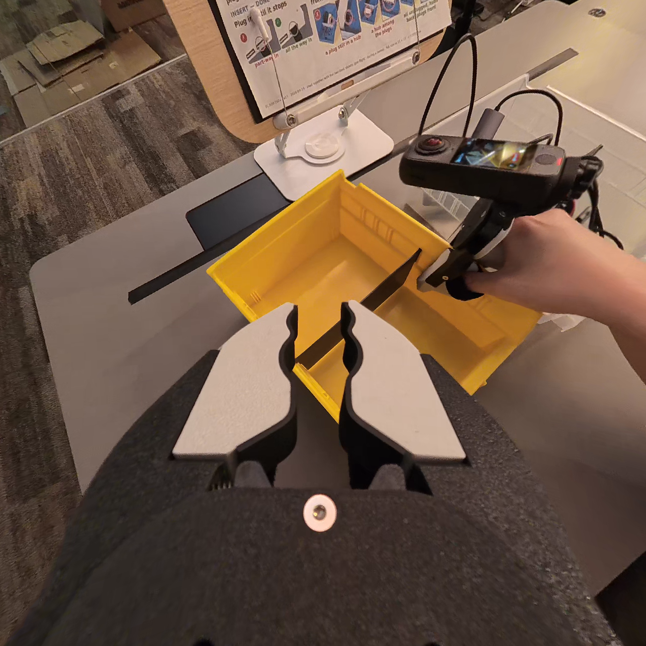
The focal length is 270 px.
Has pixel (138, 186) got more than 300 centimeters of space between it and the camera? (Y/N) N
From the camera, how far is pixel (209, 303)? 40.7 centimeters
In this picture, how far from the camera is pixel (436, 455)? 6.3 centimeters
